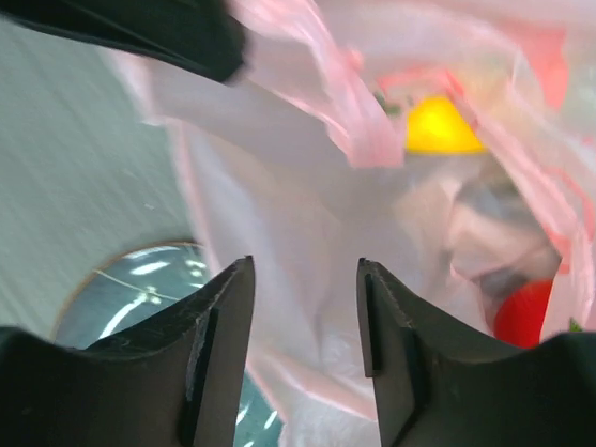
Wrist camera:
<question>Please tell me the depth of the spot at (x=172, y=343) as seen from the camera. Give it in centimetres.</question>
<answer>approximately 7cm</answer>
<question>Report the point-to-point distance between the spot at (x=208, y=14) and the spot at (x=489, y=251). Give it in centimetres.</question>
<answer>approximately 27cm</answer>
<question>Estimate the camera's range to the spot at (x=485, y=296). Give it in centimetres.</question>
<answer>approximately 32cm</answer>
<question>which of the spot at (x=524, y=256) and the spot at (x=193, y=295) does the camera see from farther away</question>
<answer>the spot at (x=524, y=256)</answer>
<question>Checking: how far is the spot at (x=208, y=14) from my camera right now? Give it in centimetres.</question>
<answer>approximately 13cm</answer>
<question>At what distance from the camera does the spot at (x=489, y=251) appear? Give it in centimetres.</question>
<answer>approximately 32cm</answer>
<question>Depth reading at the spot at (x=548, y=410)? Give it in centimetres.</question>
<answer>approximately 4cm</answer>
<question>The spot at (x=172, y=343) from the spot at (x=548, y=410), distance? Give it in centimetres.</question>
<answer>approximately 6cm</answer>
